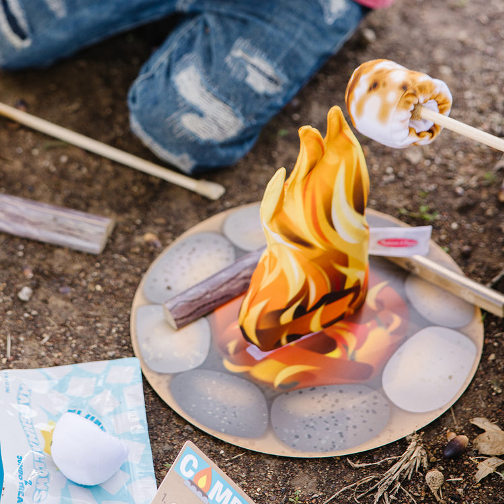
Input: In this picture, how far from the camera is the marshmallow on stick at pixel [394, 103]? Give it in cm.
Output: It's 57.2 cm away.
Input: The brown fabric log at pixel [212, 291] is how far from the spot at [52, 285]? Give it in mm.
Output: approx 156 mm
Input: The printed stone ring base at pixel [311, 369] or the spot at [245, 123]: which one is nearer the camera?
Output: The printed stone ring base at pixel [311, 369] sits closer.
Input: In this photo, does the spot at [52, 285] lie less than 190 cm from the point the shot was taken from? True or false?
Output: true
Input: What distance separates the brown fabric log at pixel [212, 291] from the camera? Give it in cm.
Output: Estimated at 70.7 cm.
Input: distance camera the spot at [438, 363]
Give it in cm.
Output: 68.4 cm or so.
